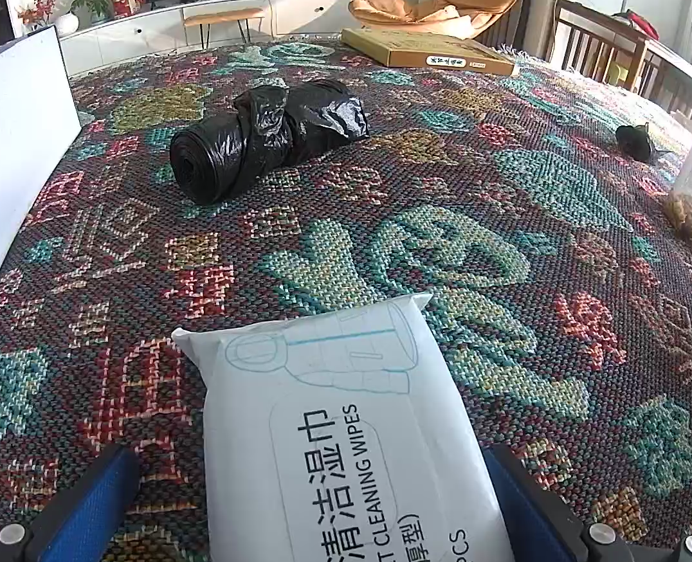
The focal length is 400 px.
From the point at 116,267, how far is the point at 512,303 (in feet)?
0.56

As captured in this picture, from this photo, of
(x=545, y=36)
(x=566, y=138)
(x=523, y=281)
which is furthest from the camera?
(x=545, y=36)

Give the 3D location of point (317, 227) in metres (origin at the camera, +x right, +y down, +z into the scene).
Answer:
(-0.013, -0.024, 0.177)

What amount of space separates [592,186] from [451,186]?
0.12 metres

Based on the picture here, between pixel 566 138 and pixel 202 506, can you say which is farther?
pixel 566 138

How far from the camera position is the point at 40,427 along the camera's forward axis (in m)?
0.10

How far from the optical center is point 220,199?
18.0cm

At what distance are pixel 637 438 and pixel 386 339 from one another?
11.4 cm

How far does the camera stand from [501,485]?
8.6 cm

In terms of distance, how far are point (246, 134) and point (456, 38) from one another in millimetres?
470

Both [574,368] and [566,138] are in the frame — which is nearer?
[574,368]

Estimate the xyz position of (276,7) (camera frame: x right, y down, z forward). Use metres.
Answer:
(-0.396, -1.841, 2.150)

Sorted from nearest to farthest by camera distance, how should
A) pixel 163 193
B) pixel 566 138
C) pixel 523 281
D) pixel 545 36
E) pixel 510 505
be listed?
pixel 510 505 < pixel 523 281 < pixel 163 193 < pixel 566 138 < pixel 545 36

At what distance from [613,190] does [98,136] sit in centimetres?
39.4

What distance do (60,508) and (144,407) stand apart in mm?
54

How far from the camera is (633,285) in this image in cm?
17.6

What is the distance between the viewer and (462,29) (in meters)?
1.58

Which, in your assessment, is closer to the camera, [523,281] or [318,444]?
[318,444]

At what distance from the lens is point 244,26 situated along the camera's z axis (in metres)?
2.15

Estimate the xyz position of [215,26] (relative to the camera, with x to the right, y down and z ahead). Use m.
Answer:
(-0.784, -1.713, 2.115)

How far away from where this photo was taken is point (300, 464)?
79mm

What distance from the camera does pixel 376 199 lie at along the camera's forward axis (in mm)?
198

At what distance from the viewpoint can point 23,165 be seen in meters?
0.17
